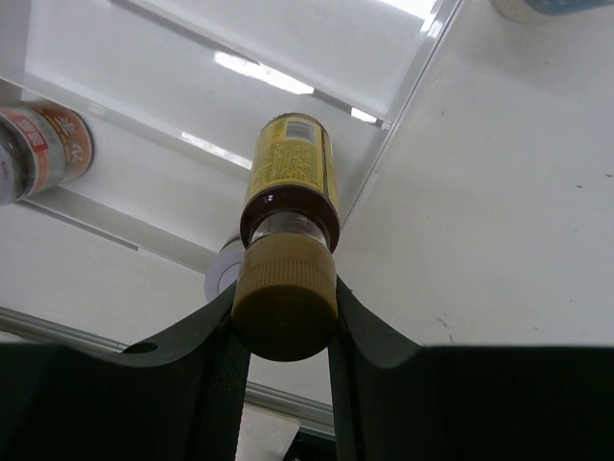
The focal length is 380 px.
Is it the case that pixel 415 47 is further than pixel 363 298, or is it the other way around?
pixel 363 298

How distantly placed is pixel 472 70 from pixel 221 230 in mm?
230

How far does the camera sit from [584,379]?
3.3cm

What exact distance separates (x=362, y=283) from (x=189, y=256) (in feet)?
0.504

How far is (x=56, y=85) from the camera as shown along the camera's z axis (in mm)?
281

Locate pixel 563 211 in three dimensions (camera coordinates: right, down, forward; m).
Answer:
(0.210, -0.020, 0.304)

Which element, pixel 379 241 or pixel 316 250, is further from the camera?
pixel 379 241

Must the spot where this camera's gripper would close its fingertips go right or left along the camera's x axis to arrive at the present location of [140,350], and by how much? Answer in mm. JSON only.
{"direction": "left", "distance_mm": 26}

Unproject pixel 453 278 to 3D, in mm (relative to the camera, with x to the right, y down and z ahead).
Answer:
(131, 37, 335)

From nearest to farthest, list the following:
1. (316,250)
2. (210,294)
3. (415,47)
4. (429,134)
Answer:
1. (316,250)
2. (210,294)
3. (415,47)
4. (429,134)

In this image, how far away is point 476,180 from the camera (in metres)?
0.298

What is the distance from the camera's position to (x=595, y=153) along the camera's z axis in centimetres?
28.4

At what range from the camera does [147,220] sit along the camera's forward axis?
323mm

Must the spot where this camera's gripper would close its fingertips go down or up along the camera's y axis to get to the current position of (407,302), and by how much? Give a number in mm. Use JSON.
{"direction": "down", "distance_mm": 44}

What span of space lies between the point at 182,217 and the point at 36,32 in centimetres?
16.6

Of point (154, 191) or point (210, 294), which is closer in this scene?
point (210, 294)

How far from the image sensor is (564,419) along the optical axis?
3.0cm

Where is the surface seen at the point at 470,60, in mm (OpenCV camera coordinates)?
(115, -124, 262)

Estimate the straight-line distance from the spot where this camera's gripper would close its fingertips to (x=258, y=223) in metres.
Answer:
0.030

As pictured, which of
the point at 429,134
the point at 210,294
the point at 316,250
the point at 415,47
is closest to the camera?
the point at 316,250

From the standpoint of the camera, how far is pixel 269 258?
0.338ft

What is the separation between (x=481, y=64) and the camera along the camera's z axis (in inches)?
10.37

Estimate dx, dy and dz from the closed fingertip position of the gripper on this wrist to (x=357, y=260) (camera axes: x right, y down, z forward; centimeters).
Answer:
(5.1, 0.5, 18.4)

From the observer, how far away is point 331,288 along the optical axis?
105 mm

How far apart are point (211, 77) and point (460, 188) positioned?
0.210 metres

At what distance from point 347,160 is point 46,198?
0.240 meters

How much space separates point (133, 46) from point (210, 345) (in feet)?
0.881
